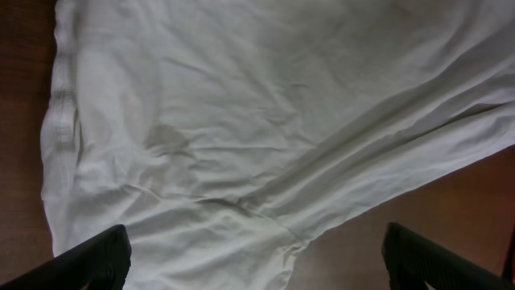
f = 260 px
[request] Along the approach direction, how far must the gripper still advance to reach the white garment at (253,115) (centimeters)? Use a full sentence.
[reply] Measured along the approach axis, the fingertips are short of the white garment at (253,115) by 15.4 cm.
